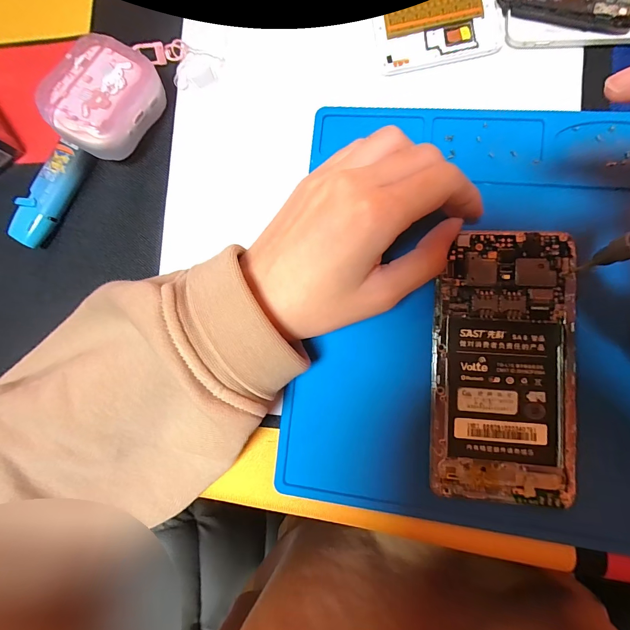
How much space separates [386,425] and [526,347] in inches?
3.40

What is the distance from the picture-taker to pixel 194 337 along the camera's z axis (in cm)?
14.8

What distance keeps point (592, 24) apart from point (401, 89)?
0.337ft

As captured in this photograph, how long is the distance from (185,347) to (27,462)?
102 millimetres

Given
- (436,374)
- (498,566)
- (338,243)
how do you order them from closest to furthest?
(338,243)
(436,374)
(498,566)

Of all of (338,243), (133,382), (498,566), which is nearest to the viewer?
(338,243)

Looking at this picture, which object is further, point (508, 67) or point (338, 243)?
point (508, 67)

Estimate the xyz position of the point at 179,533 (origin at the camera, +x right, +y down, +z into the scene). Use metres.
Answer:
(-0.165, 0.267, 0.417)

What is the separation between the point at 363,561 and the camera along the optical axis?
0.28 m

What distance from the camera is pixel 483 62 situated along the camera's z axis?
7.66 inches

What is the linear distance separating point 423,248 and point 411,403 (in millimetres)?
90

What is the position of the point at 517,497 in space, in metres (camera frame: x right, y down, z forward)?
(0.104, 0.094, 0.175)

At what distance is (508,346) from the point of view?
18.2cm

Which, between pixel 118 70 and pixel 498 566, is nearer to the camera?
pixel 118 70

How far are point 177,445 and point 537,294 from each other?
0.677ft

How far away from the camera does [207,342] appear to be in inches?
5.84

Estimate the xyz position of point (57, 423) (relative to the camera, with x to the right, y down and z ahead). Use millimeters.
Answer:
(-123, 52, 163)

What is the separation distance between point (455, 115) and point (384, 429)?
185 mm

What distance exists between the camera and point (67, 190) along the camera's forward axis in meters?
0.22

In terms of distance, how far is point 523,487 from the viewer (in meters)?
0.17

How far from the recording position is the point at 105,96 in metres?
0.19

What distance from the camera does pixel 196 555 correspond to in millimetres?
424
